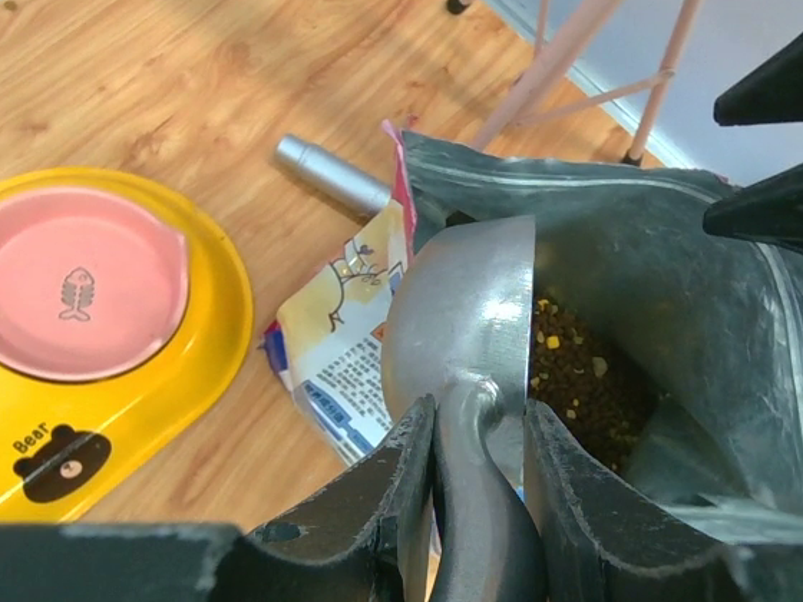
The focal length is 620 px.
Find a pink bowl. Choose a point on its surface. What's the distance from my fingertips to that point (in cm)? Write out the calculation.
Where the fingertips would meet: pixel (481, 412), depth ≈ 14.9 cm
Pink bowl: pixel (68, 273), depth ≈ 41.2 cm
Forward = object depth − fingertip depth = 41.2 − 14.9 = 26.3 cm
Right of the fingertips ≈ -27.9 cm
Down from the fingertips ≈ -6.2 cm
Straight-line distance = √(forward² + right² + down²) = √(26.3² + (-27.9)² + (-6.2)²) = 38.8 cm
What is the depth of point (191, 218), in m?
0.467
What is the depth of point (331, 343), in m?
0.340
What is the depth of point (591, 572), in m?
0.063
